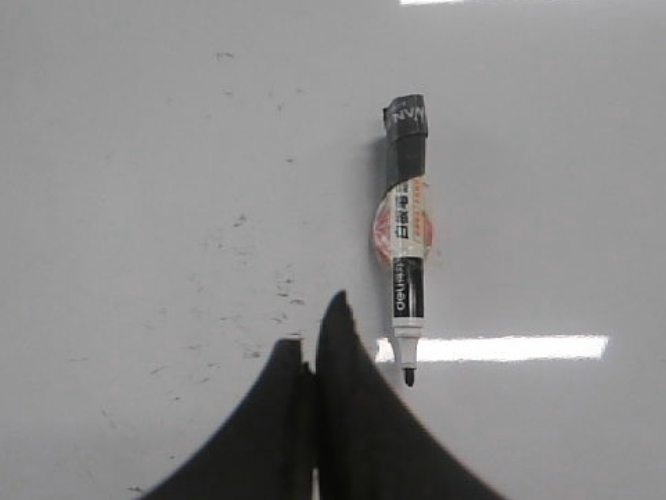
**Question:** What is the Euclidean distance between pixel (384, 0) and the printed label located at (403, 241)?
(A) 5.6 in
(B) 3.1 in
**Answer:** A

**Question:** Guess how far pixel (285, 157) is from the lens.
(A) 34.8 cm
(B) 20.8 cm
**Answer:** A

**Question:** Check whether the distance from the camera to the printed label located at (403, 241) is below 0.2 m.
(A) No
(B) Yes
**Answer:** A

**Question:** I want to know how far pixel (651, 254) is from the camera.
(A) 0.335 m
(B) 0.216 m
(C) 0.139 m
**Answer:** A

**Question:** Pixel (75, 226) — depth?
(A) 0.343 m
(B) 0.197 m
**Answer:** A

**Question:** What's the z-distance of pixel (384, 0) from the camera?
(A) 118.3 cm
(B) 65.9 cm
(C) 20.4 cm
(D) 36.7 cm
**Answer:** D

